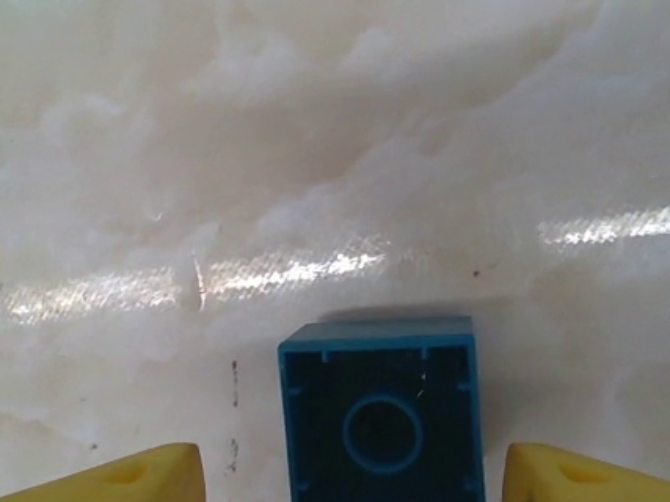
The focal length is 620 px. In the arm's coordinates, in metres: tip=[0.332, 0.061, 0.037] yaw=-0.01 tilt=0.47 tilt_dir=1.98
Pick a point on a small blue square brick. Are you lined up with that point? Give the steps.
Small blue square brick: at (378, 392)
Where the gripper would land: (358, 465)
Gap right in the picture ≈ 0.003 m
Gap up in the picture ≈ 0.012 m
Picture right, in the arm's axes = (cos(yaw), sin(yaw)) = (cos(-0.01), sin(-0.01)) = (1.000, -0.010)
Picture up, in the arm's axes = (-sin(yaw), cos(yaw)) = (0.010, 1.000)
Move = gap right · picture right + gap up · picture up = 0.003 · (1.000, -0.010) + 0.012 · (0.010, 1.000) = (0.003, 0.012) m
Target = tip + move = (0.332, 0.061) + (0.003, 0.012) = (0.335, 0.073) m
Distance to move = √(0.003² + 0.012²) = 0.012 m
Lined up (within 0.02 m)? 0.012 < 0.02, so yes
